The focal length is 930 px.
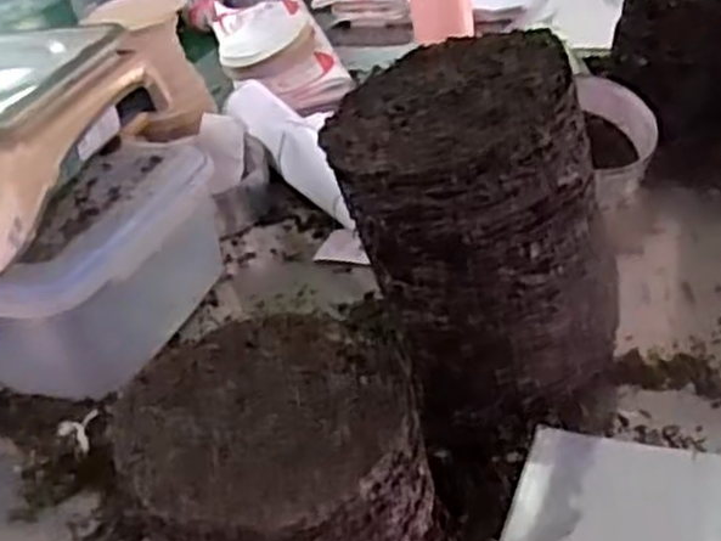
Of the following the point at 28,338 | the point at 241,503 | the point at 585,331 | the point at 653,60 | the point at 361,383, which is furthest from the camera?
the point at 653,60

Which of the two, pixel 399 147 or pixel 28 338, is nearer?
pixel 399 147

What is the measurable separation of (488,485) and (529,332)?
12.9cm

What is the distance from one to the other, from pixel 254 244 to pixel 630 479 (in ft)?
1.932

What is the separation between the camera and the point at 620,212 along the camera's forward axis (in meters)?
1.089

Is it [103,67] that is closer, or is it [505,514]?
[505,514]

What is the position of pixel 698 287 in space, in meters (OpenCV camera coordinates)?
(0.354, 0.018, 0.949)

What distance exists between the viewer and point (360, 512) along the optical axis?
1.961 feet

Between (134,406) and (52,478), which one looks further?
(52,478)

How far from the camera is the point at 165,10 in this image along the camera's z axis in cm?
130.2

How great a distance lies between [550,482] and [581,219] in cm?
21.2

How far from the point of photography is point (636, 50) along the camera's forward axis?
1226 mm

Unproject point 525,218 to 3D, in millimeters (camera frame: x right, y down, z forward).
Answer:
(126, -39, 697)

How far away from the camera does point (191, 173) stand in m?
1.000

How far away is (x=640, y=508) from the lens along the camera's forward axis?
697 millimetres

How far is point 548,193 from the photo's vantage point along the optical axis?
696 millimetres

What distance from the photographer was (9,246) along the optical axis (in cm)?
82.0

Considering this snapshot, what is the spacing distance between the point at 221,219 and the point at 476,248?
553 mm

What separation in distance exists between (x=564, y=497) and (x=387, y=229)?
253mm

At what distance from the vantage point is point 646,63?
1204 mm

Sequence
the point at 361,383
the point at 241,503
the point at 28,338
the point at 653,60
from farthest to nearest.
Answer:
the point at 653,60 > the point at 28,338 > the point at 361,383 > the point at 241,503

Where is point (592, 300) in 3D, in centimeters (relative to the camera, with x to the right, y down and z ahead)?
(19.9, 2.6, 78.1)

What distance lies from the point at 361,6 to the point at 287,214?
67.8 centimetres
